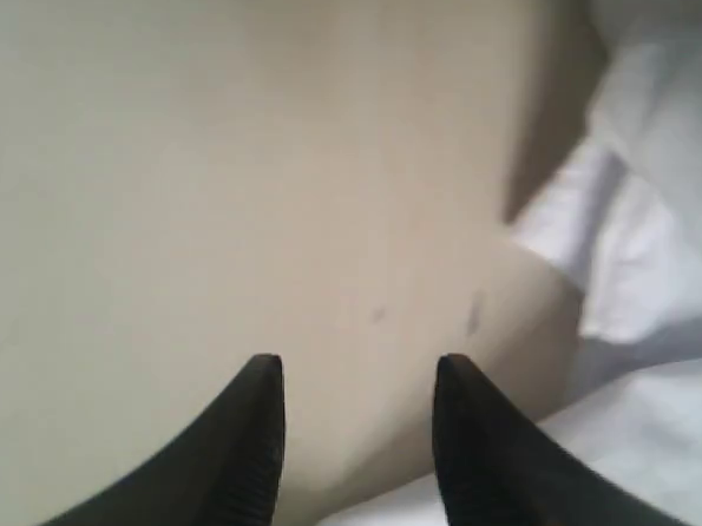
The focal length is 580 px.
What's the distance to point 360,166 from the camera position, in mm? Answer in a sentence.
The range from the camera to point 360,166 is 205 mm.
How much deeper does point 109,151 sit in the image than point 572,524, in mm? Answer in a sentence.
With point 572,524 set to zero depth, point 109,151 sits at 133 mm.
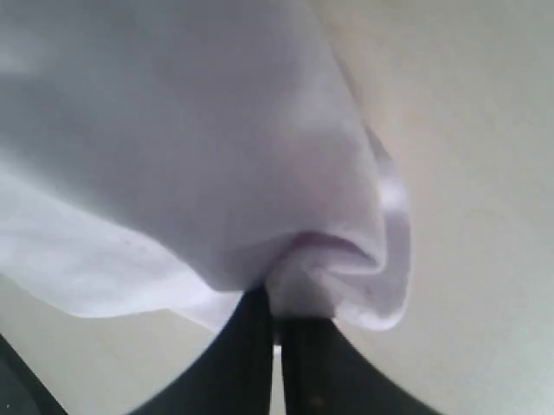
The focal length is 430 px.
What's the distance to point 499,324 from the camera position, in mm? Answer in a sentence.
The range from the camera to point 499,324 is 138 mm.
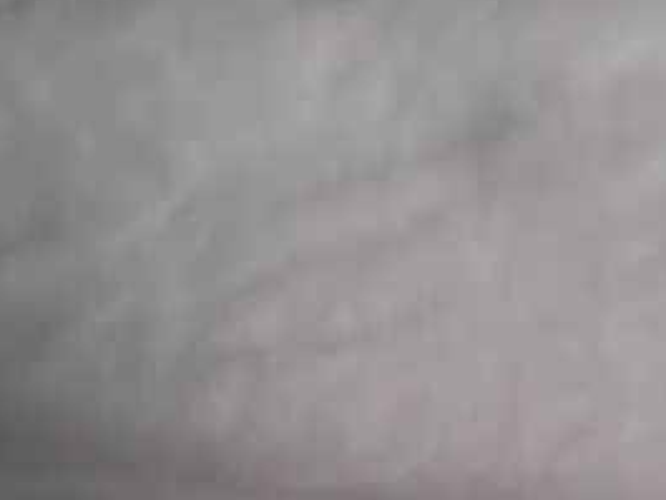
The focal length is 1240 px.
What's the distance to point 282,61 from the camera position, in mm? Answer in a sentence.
The range from the camera to point 282,61 is 203 mm.
